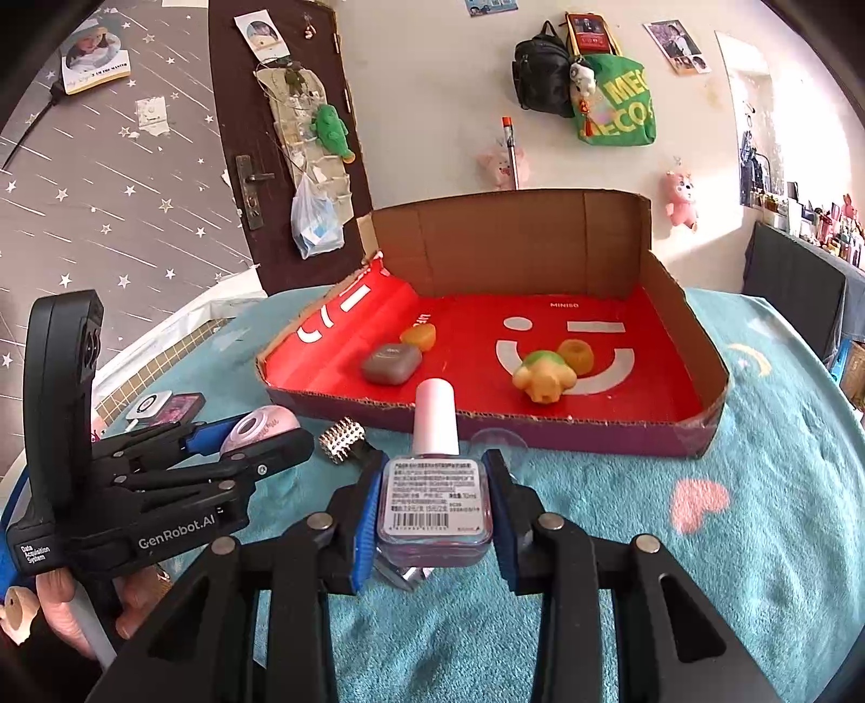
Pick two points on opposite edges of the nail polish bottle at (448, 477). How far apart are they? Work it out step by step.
True size: about 3.4 cm
Opposite edges: (380, 485), (486, 473)
Size in the image = sqrt((486 - 380)^2 + (485 - 473)^2) = 107 px
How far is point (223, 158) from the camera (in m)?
0.63
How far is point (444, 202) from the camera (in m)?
0.38
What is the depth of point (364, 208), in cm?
141.5
